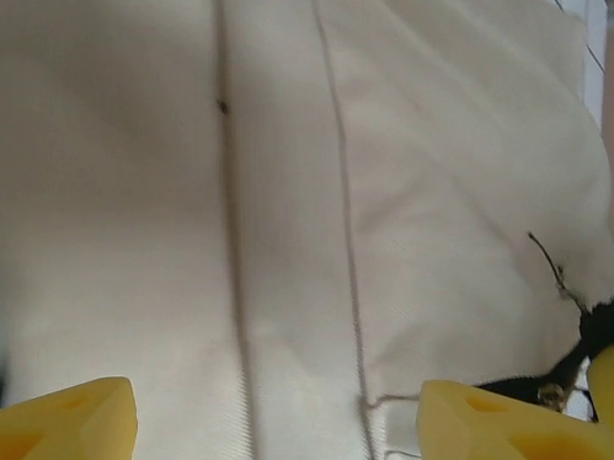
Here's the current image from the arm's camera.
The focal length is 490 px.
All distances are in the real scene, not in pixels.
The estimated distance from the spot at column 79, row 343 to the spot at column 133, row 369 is 1.9cm.
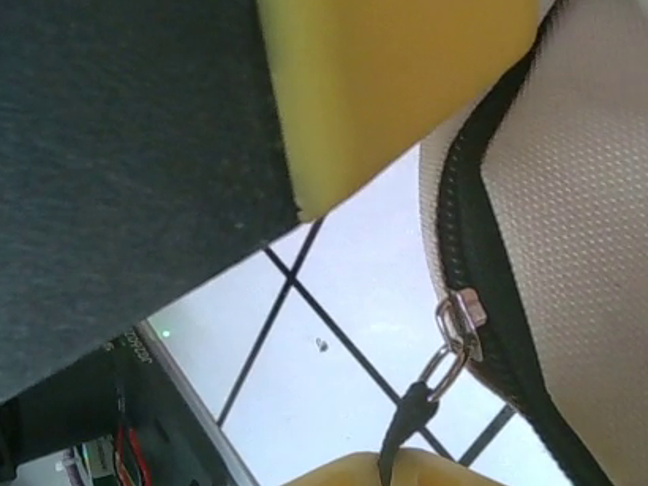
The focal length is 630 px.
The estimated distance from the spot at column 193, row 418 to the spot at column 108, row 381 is 5.8cm.
